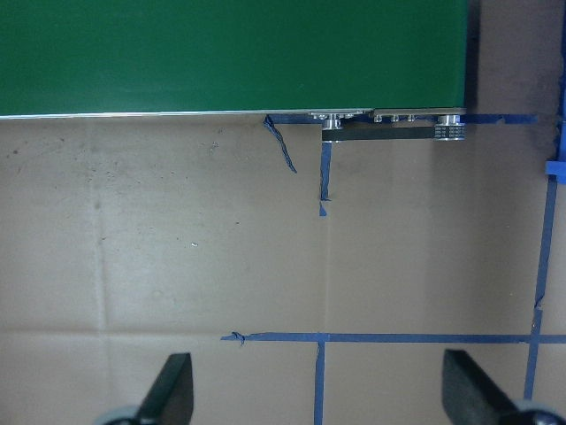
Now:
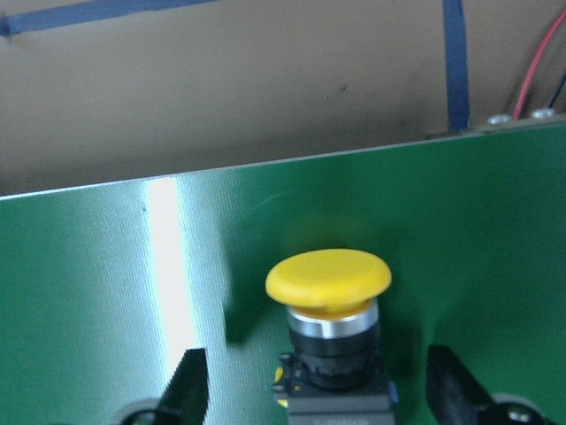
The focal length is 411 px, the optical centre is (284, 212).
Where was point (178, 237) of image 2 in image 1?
out of view
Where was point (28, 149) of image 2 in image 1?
out of view
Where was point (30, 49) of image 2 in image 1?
out of view
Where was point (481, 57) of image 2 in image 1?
out of view
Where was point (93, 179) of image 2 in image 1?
out of view
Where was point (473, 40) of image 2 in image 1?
out of view
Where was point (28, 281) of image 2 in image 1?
out of view
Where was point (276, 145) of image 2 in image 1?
out of view
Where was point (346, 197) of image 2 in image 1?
out of view
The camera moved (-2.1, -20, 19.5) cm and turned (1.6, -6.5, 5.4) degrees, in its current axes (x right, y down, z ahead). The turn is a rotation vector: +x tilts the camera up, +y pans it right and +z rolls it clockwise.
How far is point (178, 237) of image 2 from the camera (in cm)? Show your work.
Same point in image 1: out of view, so can't triangulate
Depth ≈ 15.6 cm
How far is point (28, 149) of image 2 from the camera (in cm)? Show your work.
Same point in image 1: out of view, so can't triangulate
Depth ≈ 23.4 cm
